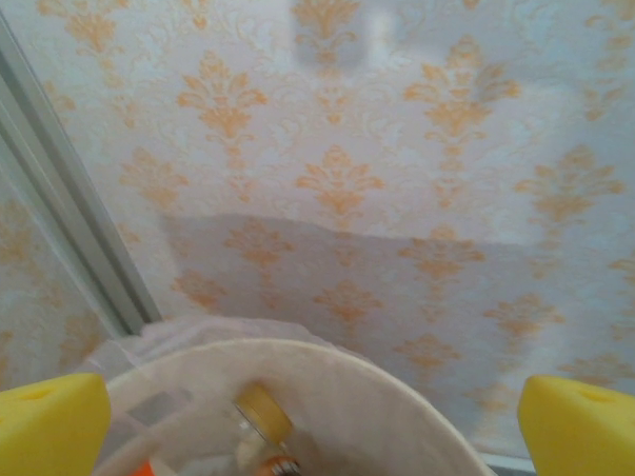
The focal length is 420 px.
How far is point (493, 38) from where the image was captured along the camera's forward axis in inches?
8.29

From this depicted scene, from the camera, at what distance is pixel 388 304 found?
354 millimetres

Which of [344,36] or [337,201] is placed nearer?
[344,36]

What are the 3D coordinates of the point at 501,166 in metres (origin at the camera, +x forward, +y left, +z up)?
(0.255, -0.113, 0.043)

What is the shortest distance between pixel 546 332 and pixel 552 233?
0.104 metres

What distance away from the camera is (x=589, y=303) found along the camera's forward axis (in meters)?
0.311

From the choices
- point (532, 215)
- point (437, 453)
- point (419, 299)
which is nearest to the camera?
point (437, 453)

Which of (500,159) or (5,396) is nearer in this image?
(5,396)

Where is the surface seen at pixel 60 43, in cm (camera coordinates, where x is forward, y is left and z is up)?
(25.5, 16.2, 12.2)

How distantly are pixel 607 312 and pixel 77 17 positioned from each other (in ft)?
1.352

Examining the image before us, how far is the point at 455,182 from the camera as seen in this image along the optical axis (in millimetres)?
268

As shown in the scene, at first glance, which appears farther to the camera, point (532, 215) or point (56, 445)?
point (532, 215)

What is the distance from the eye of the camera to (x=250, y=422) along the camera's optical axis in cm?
28.0

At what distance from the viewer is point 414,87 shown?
23.4cm

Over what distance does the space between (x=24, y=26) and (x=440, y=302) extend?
34.8 cm

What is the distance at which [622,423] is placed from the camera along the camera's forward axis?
0.224ft

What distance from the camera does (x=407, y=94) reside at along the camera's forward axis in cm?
23.7

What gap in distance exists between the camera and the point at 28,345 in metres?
0.313

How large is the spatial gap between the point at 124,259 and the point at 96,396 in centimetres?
31.3

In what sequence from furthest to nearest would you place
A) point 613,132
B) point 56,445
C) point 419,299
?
point 419,299
point 613,132
point 56,445

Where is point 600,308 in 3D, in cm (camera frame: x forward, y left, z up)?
(31.1, -21.1, -5.2)

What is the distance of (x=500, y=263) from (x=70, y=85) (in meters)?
0.325

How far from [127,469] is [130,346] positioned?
84mm
